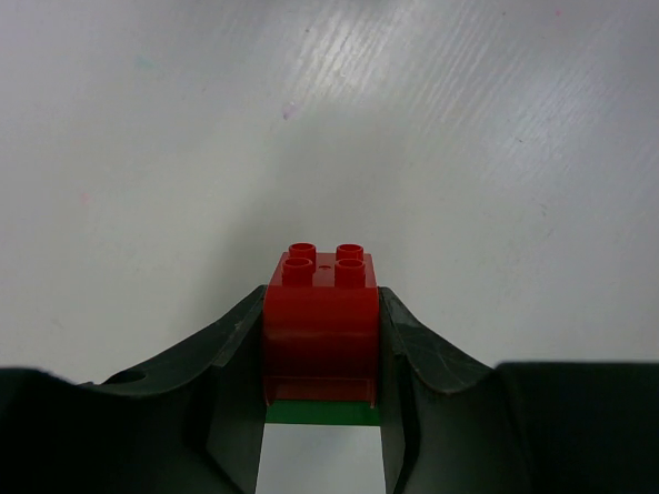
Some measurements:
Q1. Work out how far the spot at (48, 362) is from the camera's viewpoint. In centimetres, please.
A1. 24.1

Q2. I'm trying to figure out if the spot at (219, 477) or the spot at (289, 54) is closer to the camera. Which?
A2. spot at (219, 477)

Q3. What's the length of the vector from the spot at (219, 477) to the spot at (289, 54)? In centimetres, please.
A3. 17.4

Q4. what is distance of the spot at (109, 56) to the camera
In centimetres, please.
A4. 19.7

